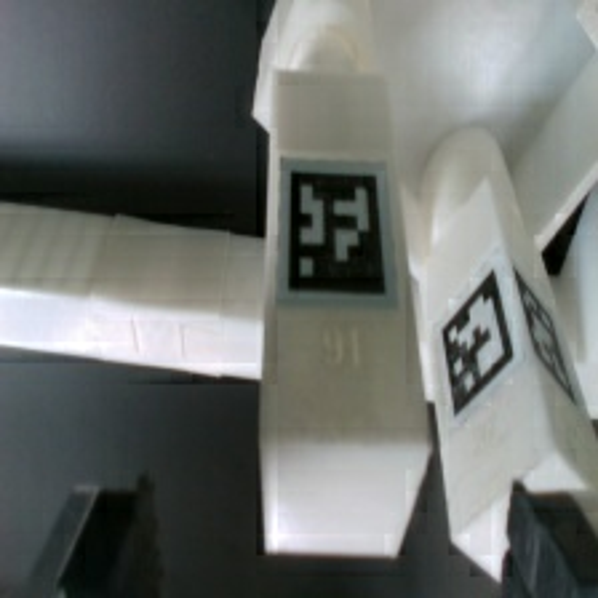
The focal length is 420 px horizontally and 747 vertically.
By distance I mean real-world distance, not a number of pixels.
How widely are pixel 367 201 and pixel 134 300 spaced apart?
117 millimetres

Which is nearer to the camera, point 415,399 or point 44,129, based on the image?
point 415,399

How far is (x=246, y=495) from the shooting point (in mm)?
284

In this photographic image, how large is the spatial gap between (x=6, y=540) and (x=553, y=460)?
1.230 ft

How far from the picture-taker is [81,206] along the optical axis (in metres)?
0.193

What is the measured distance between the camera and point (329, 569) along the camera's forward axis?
1.057ft

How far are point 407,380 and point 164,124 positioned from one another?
0.130 metres

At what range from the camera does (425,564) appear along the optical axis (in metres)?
0.312

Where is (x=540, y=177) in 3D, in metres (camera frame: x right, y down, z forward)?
(0.089, -0.025, 0.159)

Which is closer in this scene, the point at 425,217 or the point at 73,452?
the point at 425,217

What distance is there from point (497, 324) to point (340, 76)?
0.062 meters

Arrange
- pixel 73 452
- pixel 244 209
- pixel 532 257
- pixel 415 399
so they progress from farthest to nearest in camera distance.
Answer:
1. pixel 73 452
2. pixel 244 209
3. pixel 532 257
4. pixel 415 399

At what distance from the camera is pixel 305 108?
109mm

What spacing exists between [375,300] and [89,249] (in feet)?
0.482

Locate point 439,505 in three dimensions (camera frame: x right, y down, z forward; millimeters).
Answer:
(90, 79, 280)

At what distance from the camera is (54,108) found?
0.568ft

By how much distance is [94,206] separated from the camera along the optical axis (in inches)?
7.60

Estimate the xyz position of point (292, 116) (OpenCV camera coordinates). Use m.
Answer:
(-0.003, -0.026, 0.107)

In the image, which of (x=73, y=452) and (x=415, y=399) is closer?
(x=415, y=399)

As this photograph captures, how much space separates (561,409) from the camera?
0.373 ft

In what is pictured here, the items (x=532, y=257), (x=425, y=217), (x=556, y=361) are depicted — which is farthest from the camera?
(x=425, y=217)

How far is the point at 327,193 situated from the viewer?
0.322ft

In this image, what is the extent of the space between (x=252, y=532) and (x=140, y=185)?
0.571 feet
